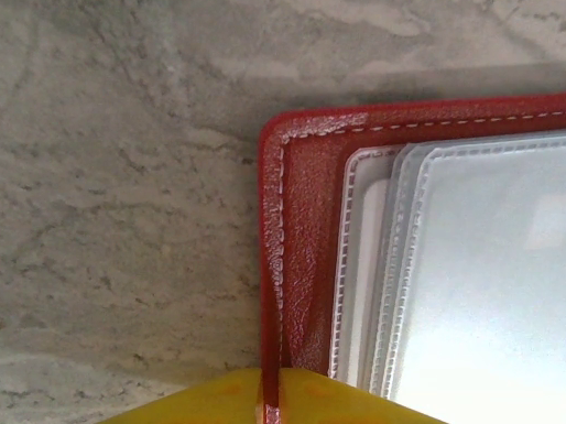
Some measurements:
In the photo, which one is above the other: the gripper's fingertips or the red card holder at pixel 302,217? the red card holder at pixel 302,217
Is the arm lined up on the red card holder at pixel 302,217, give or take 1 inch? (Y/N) N
